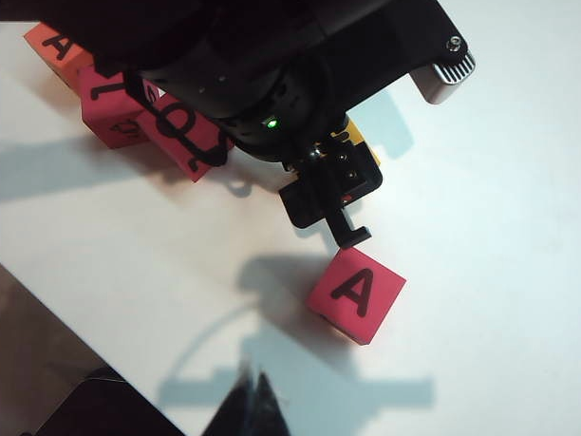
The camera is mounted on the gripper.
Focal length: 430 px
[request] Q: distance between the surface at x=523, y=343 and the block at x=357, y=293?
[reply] Around 14.2 centimeters.
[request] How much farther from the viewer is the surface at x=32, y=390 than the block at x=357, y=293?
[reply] Close to 75.3 centimeters.
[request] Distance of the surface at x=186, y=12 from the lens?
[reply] Around 12.0 centimeters.
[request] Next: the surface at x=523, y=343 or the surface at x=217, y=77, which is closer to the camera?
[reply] The surface at x=217, y=77 is closer to the camera.
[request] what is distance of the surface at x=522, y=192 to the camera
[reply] Approximately 36.3 centimeters.
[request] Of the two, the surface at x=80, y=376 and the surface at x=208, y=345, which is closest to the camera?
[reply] That would be the surface at x=208, y=345.
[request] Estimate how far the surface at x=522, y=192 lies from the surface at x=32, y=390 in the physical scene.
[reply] ~115.0 centimeters
